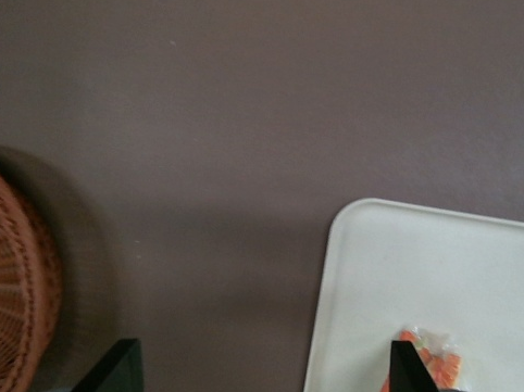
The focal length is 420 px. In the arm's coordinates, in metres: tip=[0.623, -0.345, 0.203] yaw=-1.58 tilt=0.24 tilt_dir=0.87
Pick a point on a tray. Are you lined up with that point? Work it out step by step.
Tray: at (516, 293)
Going straight down, the gripper lands at: (328, 270)
Gap right in the picture ≈ 0.147 m
Gap up in the picture ≈ -0.018 m
Picture right, in the arm's axes = (cos(yaw), sin(yaw)) = (cos(-1.58), sin(-1.58)) = (-0.009, -1.000)
Picture up, in the arm's axes = (-sin(yaw), cos(yaw)) = (1.000, -0.009)
Move = gap right · picture right + gap up · picture up = 0.147 · (-0.009, -1.000) + (-0.018) · (1.000, -0.009) = (-0.019, -0.147) m
New position = tip + move = (0.623, -0.345) + (-0.019, -0.147) = (0.604, -0.492) m
Length of the move = √((-0.019)² + (-0.147)²) = 0.148 m
Lined up (within 0.02 m)? 0.148 ≥ 0.02, so no
